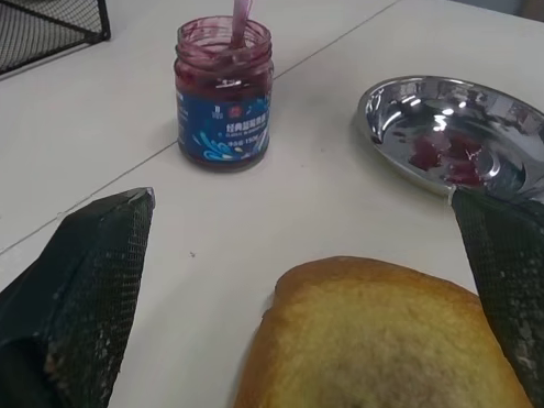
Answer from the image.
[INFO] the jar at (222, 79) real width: 52 mm
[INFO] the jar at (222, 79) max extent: 89 mm
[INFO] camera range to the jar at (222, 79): 232 mm
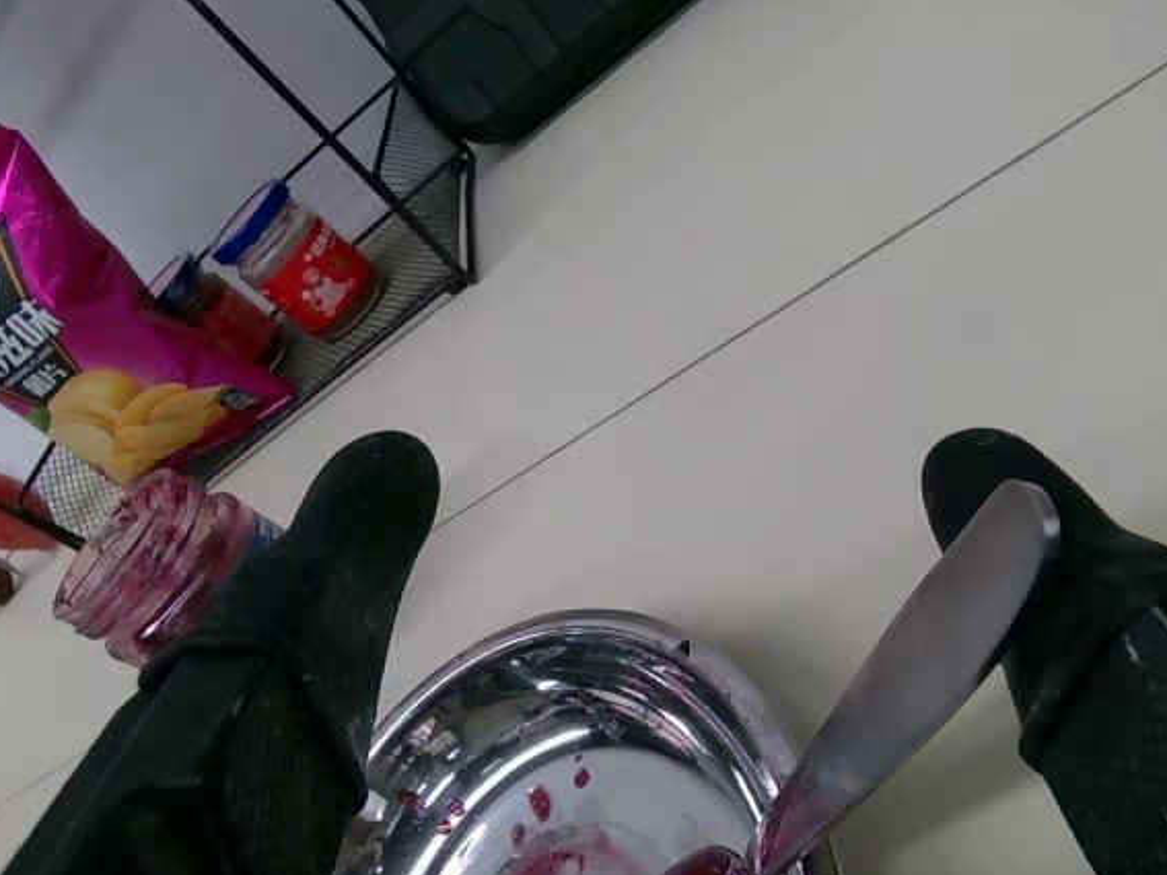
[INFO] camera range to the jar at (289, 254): 461 mm
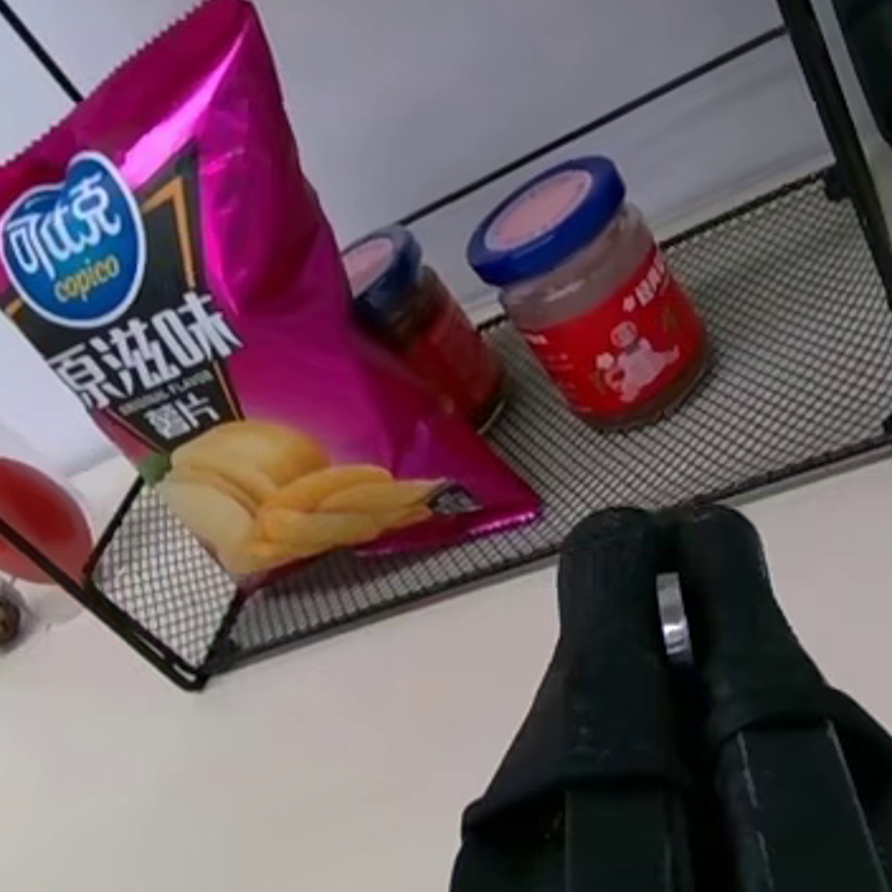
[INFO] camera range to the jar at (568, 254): 332 mm
